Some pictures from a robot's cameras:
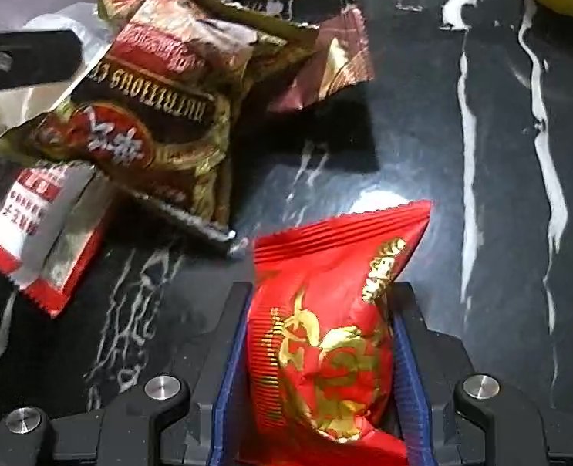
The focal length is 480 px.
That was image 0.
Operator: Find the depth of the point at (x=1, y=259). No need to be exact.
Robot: 16 cm
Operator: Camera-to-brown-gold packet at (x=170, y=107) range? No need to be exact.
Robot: 12 cm
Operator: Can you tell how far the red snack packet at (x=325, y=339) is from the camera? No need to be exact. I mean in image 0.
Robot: 10 cm
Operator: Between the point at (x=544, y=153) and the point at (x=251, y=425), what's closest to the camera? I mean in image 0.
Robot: The point at (x=251, y=425)
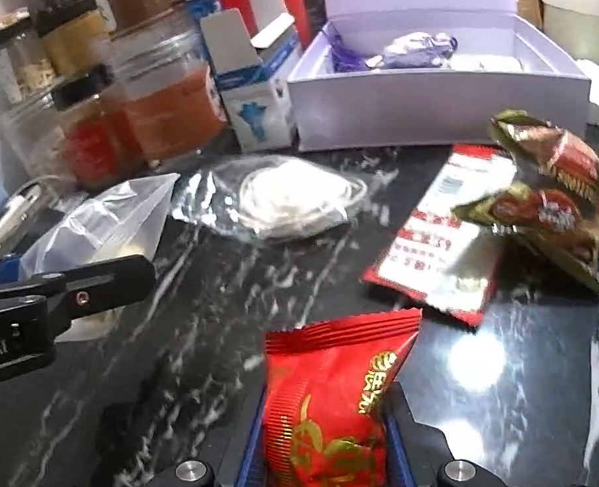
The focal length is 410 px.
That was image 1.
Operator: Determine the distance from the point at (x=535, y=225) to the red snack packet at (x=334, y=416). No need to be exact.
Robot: 13 cm
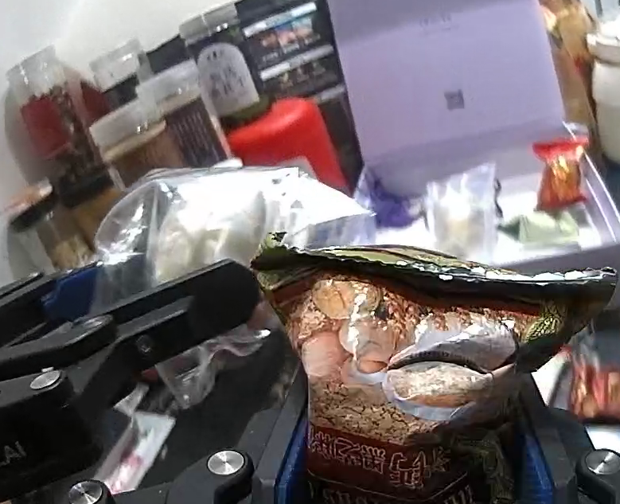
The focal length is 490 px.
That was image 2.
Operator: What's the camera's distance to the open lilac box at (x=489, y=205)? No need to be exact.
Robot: 40 cm
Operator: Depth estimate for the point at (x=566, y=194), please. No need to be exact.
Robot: 38 cm
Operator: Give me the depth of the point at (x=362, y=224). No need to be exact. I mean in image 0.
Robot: 11 cm
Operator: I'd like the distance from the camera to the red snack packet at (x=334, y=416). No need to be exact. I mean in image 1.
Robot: 9 cm
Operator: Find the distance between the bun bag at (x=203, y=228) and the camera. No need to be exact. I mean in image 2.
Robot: 15 cm
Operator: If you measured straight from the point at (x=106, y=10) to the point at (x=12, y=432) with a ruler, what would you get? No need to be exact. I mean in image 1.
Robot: 31 cm
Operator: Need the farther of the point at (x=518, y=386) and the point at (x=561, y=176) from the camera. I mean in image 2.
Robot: The point at (x=561, y=176)
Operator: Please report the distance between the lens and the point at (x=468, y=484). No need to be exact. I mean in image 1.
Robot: 6 cm
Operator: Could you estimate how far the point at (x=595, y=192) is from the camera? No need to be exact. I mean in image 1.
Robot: 15 cm
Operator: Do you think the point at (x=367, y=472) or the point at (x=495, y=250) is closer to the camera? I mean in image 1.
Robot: The point at (x=367, y=472)
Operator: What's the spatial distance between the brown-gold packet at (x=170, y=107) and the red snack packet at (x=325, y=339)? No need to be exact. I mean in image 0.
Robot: 7 cm
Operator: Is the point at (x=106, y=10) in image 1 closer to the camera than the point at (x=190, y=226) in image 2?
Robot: Nope
